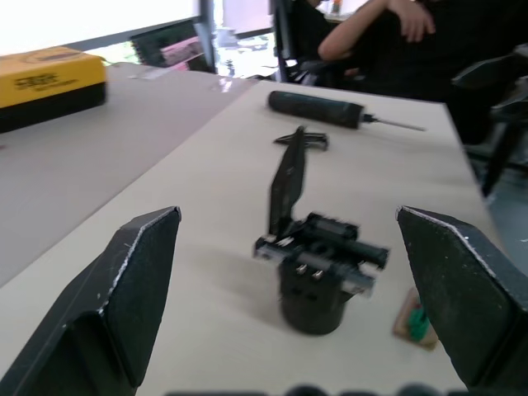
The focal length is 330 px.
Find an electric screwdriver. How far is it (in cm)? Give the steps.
Pixel: (347, 115)
Opposite edges: (344, 126), (349, 102)
Size in the image = √((349 - 344)² + (126 - 102)²) = 25 px
Physical size ≈ 4.0 cm
Distance = focal length × physical size / size in the image = 330 × 4.0 / 25 = 52.8 cm
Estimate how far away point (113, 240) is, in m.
0.074
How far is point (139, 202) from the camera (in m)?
0.348
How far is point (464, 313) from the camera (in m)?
0.072
